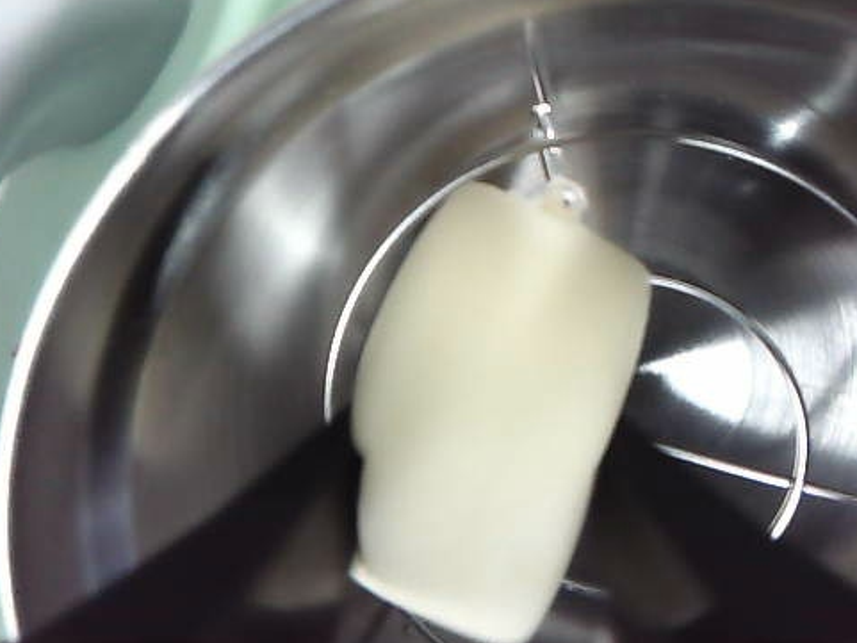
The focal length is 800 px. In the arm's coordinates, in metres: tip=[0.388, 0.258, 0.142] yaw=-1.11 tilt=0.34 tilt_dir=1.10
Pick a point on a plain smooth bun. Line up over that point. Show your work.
Plain smooth bun: at (496, 398)
Going straight down, the gripper lands at: (478, 427)
Offset right in the picture ≈ 0.008 m
Offset up in the picture ≈ 0.014 m
Picture right, in the arm's axes = (cos(yaw), sin(yaw)) = (cos(-1.11), sin(-1.11)) = (0.445, -0.896)
Picture up, in the arm's axes = (-sin(yaw), cos(yaw)) = (0.896, 0.445)
Move = offset right × picture right + offset up × picture up = 0.008 × (0.445, -0.896) + 0.014 × (0.896, 0.445) = (0.016, -0.001) m
New position = tip + move = (0.388, 0.258) + (0.016, -0.001) = (0.404, 0.257) m
Distance to move = √(0.016² + (-0.001)²) = 0.016 m
Lined up before the move (within 0.02 m)? 0.016 < 0.02, so yes
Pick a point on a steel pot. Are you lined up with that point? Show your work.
Steel pot: at (227, 166)
Going straight down, the gripper lands at: (478, 427)
Offset right in the picture ≈ -0.026 m
Offset up in the picture ≈ 0.040 m
Picture right, in the arm's axes = (cos(yaw), sin(yaw)) = (cos(-1.11), sin(-1.11)) = (0.445, -0.896)
Picture up, in the arm's axes = (-sin(yaw), cos(yaw)) = (0.896, 0.445)
Move = offset right × picture right + offset up × picture up = -0.026 × (0.445, -0.896) + 0.040 × (0.896, 0.445) = (0.024, 0.041) m
New position = tip + move = (0.388, 0.258) + (0.024, 0.041) = (0.412, 0.299) m
Distance to move = √(0.024² + 0.041²) = 0.048 m
Lined up (within 0.02 m)? 0.048 ≥ 0.02, so no
